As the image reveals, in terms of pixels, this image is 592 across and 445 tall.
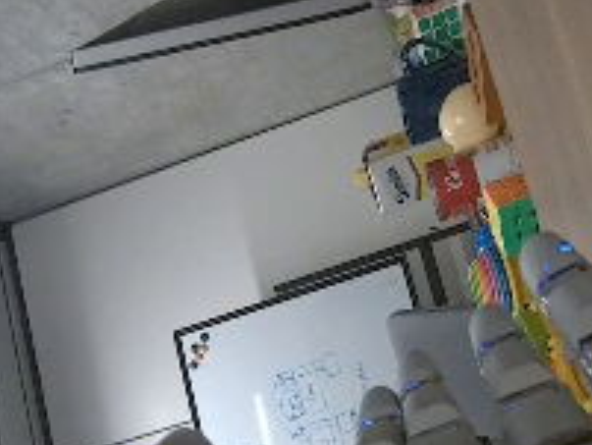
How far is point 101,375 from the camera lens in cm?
245.7

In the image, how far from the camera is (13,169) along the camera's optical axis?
2.275 m

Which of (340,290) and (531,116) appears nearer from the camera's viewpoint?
(531,116)

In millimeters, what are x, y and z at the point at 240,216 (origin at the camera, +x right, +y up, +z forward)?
(-204, 8, 2461)

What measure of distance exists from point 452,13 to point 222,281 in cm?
167.2

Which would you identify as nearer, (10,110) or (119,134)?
(10,110)

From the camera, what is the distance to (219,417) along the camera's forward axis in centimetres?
207.4

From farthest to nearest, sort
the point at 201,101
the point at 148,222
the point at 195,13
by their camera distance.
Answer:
the point at 148,222, the point at 201,101, the point at 195,13

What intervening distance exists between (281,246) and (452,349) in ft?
3.079

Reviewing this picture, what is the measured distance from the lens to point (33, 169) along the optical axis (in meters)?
2.308

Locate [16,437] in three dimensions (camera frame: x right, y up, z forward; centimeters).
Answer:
(-99.0, -70.9, 228.0)

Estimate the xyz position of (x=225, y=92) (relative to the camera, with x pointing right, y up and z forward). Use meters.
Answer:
(-0.224, 0.372, 2.194)

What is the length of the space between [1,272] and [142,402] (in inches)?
27.94

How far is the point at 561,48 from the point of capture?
35.2 cm

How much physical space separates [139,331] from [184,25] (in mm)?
1784

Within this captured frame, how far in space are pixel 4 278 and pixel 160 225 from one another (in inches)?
24.57

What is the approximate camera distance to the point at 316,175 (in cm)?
242.3

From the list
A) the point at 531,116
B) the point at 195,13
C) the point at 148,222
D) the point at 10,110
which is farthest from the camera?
the point at 148,222

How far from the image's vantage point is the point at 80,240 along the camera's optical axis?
8.492 ft

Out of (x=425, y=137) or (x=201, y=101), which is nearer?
(x=425, y=137)

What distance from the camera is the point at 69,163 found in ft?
7.658

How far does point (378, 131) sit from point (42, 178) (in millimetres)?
1202

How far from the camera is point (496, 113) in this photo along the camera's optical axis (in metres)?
0.682
